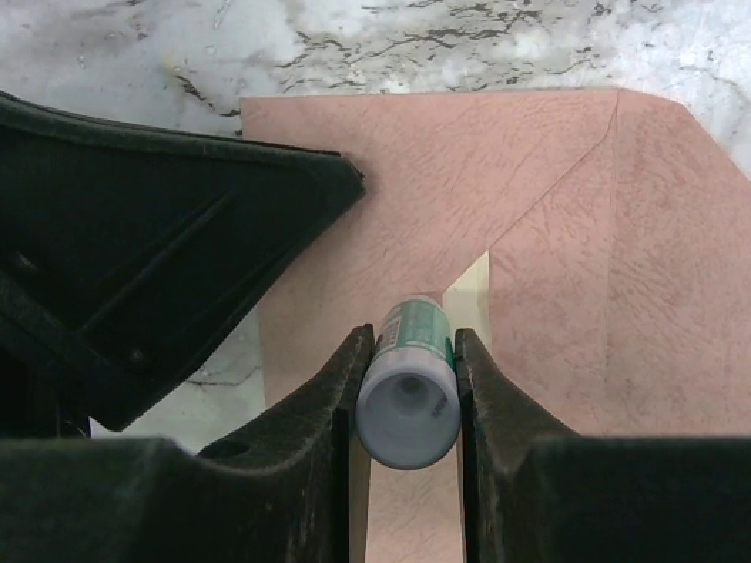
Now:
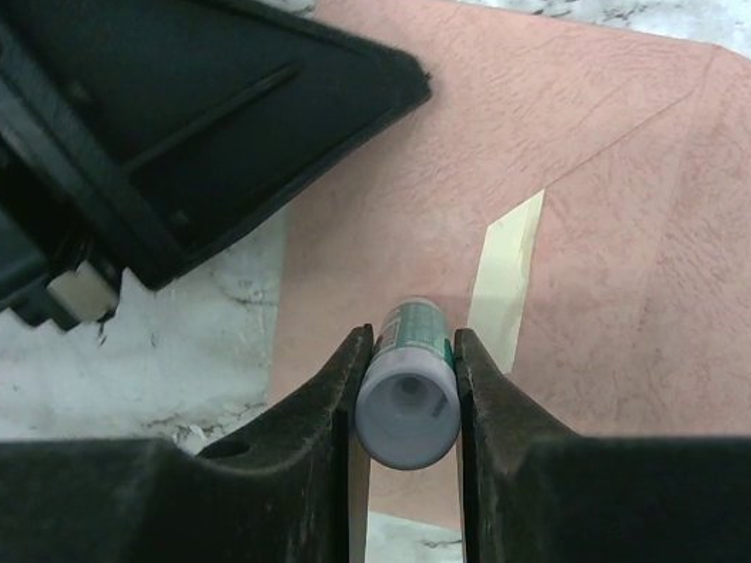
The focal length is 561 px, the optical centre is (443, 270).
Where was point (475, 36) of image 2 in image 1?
[389, 128]
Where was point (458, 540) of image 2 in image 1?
out of view
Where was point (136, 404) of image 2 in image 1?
hidden
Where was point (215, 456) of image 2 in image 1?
on the gripper
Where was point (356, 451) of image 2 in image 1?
on the gripper
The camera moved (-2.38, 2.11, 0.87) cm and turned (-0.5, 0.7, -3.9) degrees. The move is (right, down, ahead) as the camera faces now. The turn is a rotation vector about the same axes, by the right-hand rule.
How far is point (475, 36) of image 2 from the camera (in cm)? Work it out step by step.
In image 1: (389, 128)
Lens distortion: small
Without the rotation = (389, 128) rotated by (0.5, -0.7, 3.9) degrees = (392, 119)
Parallax in x = 392 - 475 = -83 px
Pixels from centre = 392 - 443 = -51 px
Depth = (focal length · move right - pixels from centre · move ahead) / parallax = (561 · (-2.38) - (-51) · 0.87) / (-83) = (-1335.18 - (-44.37)) / (-83) = -1290.81 / (-83) = 15.6 cm
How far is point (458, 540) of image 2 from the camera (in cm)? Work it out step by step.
In image 1: out of view, so can't triangulate
Depth by eye ≈ 19.4 cm
